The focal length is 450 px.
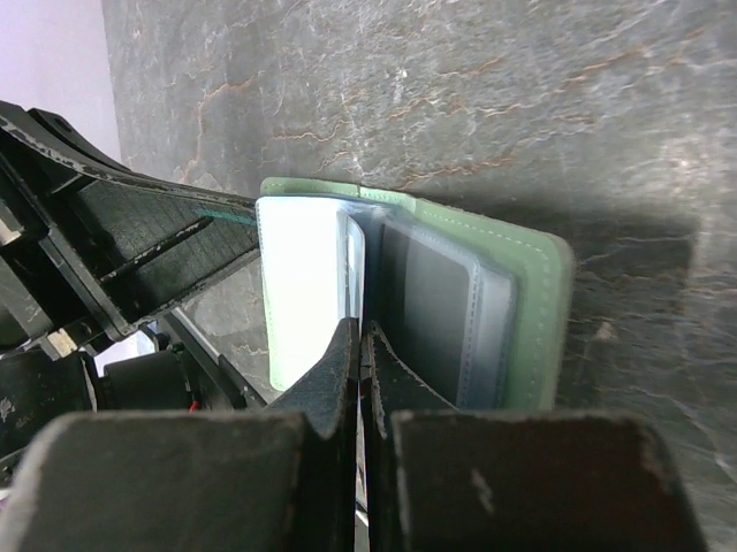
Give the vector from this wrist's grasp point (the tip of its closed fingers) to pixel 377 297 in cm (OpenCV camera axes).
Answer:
(0.6, -1.1, 0.9)

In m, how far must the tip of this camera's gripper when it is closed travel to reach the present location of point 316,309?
0.042

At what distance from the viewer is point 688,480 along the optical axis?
0.095 metres

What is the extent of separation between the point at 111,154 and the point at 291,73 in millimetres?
442

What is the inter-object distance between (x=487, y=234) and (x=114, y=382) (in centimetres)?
31.3

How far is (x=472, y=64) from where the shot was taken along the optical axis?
12.0cm

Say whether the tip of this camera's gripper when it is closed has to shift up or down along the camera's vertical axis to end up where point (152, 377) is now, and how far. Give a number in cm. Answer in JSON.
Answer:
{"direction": "down", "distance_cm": 5.8}

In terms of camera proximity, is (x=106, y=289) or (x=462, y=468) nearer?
(x=462, y=468)

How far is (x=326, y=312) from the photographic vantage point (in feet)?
0.601

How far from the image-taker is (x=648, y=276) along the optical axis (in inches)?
3.73

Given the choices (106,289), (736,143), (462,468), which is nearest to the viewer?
(462,468)

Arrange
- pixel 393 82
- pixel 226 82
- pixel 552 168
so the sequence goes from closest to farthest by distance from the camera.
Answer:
pixel 552 168
pixel 393 82
pixel 226 82

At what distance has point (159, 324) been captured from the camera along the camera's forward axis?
0.421m

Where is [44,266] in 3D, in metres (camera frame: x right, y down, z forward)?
(-0.124, -0.004, 0.172)

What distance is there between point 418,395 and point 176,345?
0.328m

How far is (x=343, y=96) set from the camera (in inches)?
6.55

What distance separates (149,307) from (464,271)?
13.6cm

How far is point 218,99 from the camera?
0.258 metres

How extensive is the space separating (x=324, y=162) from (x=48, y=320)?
0.389ft

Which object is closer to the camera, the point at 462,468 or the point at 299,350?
the point at 462,468

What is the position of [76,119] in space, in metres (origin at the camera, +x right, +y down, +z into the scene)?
(-0.334, -0.183, 0.514)

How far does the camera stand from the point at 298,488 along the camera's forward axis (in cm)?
3.7

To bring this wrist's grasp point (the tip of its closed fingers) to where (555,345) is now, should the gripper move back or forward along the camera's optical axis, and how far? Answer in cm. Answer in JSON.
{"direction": "back", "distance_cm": 4.6}

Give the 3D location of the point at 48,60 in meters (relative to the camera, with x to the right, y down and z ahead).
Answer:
(-0.343, -0.235, 0.483)

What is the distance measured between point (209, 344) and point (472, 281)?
0.285 meters

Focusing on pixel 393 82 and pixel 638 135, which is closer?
pixel 638 135

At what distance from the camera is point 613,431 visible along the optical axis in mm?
34
